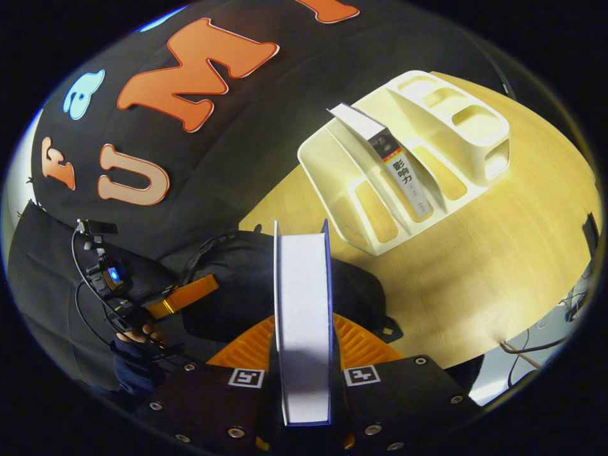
Query: Distance of the surface at column 422, row 320 relative to the surface at column 333, row 337?
Result: 231 mm
Query: Along the viewing direction, how far away is the surface at column 425, row 281?
Result: 267 mm
Query: Does the surface at column 341, row 148 or the surface at column 333, row 337 sit farther from the camera?
Result: the surface at column 341, row 148
Query: Compute the norm of the vector from the surface at column 396, row 282 to the surface at column 341, row 148.
Result: 319 mm
Query: How far from the camera would you say the surface at column 325, row 99 is?
Result: 469 mm
Query: Give me the range from the camera to the surface at column 396, row 282.
Result: 307 mm
Query: From the viewpoint of this shot, is the surface at column 253, row 86 under 160 mm away?
Result: no
